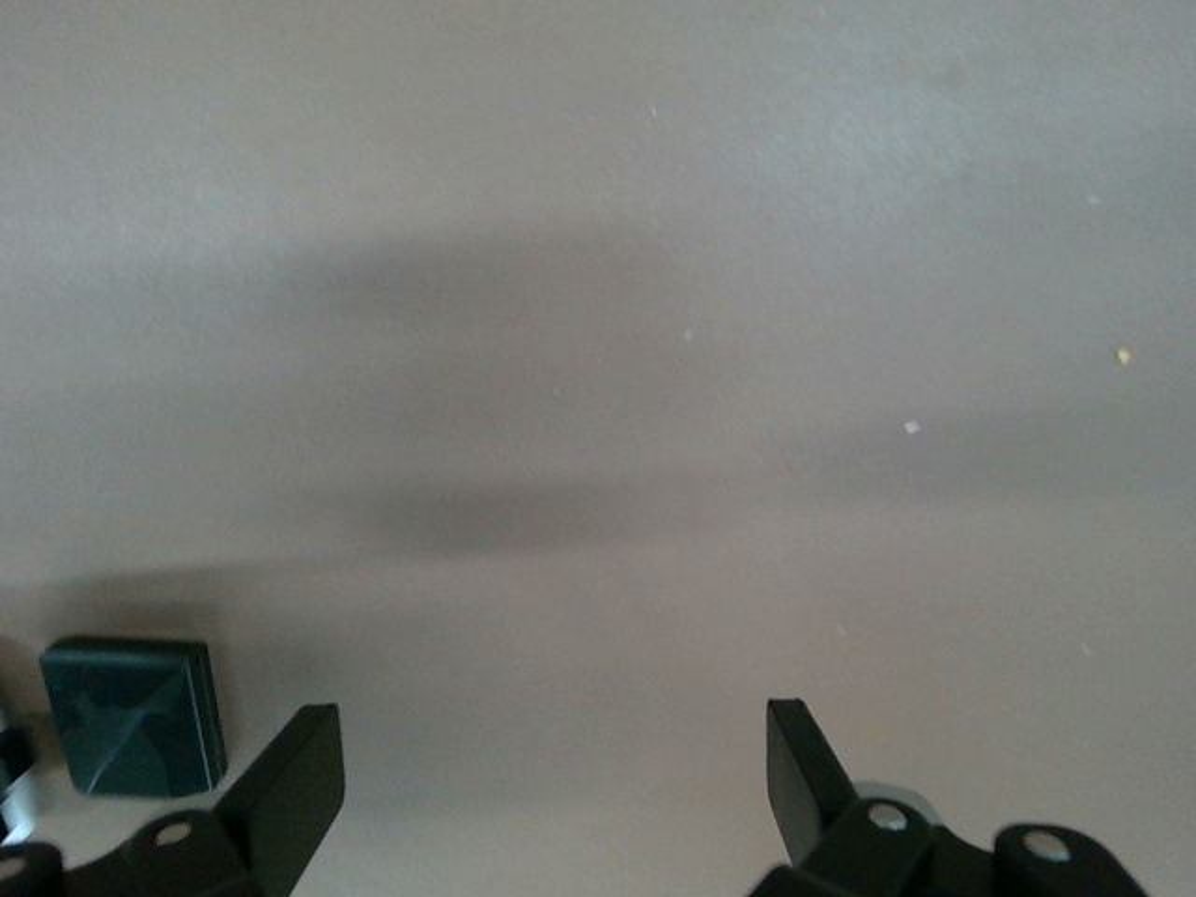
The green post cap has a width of 77 mm.
